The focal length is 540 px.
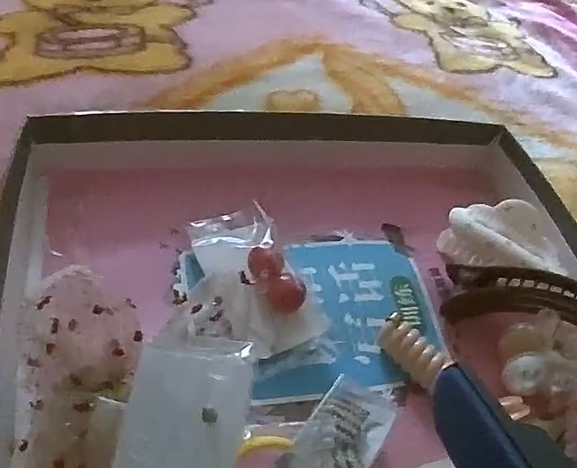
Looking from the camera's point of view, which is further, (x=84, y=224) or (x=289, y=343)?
(x=84, y=224)

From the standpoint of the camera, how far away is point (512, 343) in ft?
0.80

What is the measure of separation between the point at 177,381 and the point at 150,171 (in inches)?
6.34

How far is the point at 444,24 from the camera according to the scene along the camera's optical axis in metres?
0.53

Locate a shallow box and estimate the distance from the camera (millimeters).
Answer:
(265, 127), 299 millimeters

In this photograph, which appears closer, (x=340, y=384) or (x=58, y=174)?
(x=340, y=384)

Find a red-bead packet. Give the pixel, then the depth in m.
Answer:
(271, 274), 0.237 m

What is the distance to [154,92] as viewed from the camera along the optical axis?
34.7 centimetres

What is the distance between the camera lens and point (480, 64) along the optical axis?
0.48 m

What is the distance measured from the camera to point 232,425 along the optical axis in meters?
0.15

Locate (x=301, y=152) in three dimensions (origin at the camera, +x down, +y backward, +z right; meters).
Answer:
(-0.048, -0.313, 0.008)

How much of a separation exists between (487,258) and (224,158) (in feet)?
0.51

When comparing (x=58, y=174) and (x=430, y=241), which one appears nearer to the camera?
(x=58, y=174)

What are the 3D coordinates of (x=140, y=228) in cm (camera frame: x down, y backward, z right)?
(-0.3, -26.4, -7.4)

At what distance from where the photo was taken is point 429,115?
394 mm

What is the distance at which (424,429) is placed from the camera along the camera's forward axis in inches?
8.71

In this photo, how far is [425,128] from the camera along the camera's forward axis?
1.078ft

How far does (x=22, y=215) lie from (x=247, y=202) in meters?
0.12

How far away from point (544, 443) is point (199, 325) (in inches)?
5.38
